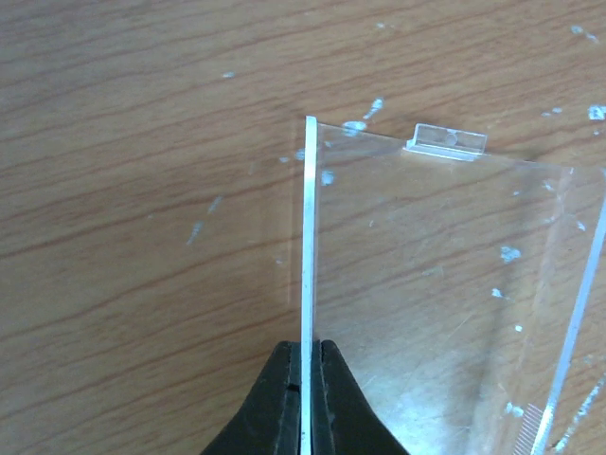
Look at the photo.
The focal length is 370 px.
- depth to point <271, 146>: 10.2 cm
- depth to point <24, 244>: 9.1 cm
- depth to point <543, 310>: 11.1 cm
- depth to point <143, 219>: 9.6 cm
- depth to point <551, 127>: 11.5 cm
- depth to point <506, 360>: 10.9 cm
